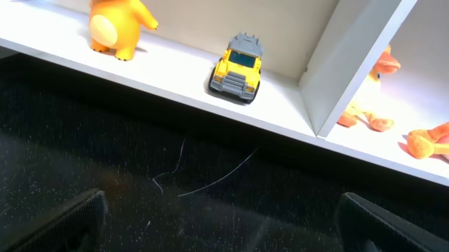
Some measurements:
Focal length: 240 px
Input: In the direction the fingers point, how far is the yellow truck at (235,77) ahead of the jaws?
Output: 22.2 cm
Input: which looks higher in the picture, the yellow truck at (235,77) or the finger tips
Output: The yellow truck at (235,77)
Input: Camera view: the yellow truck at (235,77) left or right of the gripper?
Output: Right
